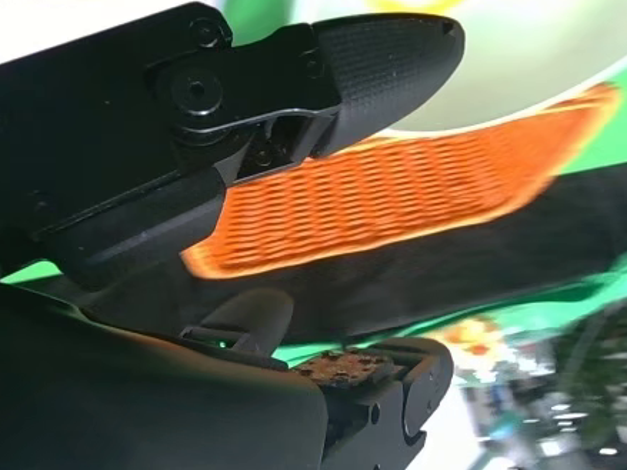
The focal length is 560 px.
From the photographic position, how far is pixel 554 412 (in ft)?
3.795

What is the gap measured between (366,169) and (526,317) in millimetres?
734

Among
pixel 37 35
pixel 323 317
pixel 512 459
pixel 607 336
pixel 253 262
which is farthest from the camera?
pixel 607 336

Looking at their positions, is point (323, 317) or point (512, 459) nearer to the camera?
point (323, 317)

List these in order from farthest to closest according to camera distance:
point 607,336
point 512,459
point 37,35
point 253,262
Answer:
point 607,336 > point 512,459 > point 253,262 > point 37,35

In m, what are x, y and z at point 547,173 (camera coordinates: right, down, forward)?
(0.203, -0.053, 0.474)

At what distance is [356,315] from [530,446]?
1.958 ft

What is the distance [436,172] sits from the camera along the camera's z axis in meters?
0.491

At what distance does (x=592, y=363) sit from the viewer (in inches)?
153.46

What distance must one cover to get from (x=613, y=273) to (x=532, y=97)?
32.45 inches

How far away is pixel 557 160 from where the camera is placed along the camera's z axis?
0.459m

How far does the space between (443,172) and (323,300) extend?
51.4cm

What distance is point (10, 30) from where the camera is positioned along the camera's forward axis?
0.905ft

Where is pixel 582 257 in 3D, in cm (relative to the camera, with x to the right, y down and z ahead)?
(50.1, 4.2, 100.9)

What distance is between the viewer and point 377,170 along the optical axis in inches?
18.88

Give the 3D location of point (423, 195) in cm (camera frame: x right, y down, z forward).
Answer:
(9.7, -3.5, 48.7)

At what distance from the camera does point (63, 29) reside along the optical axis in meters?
0.284

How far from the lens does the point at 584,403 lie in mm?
3821

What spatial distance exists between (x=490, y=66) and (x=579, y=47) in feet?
0.164

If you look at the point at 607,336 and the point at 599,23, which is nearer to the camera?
the point at 599,23

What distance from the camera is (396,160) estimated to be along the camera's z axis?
0.484 metres

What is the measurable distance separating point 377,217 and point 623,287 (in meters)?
0.834
